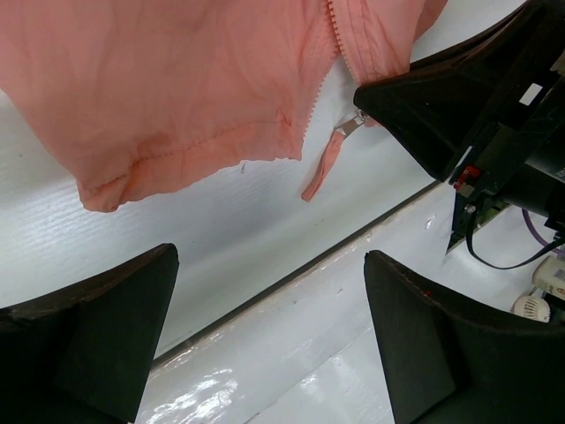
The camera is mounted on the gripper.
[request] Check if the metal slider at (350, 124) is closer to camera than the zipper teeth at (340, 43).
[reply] no
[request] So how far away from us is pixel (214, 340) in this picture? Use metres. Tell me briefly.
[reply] Relative to the camera, pixel (214, 340) sits at a depth of 0.272 metres.
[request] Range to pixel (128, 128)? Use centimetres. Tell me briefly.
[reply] The depth of pixel (128, 128) is 16.5 centimetres.
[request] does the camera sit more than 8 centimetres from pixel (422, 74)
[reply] yes
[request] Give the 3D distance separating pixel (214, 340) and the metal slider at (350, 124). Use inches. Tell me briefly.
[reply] A string stretched from pixel (214, 340) to the metal slider at (350, 124) would measure 7.8 inches.
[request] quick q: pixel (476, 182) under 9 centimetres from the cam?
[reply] no
